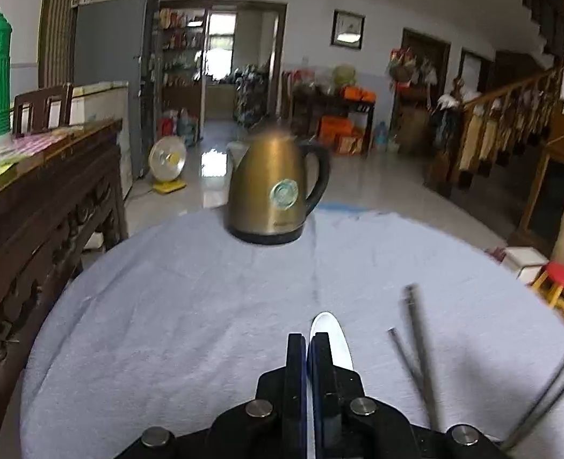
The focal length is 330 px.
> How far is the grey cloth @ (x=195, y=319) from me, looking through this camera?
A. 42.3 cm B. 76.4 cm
A
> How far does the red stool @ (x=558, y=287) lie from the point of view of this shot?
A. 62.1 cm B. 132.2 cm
B
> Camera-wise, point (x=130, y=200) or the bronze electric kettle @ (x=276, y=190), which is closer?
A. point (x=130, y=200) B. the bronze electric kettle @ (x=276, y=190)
B
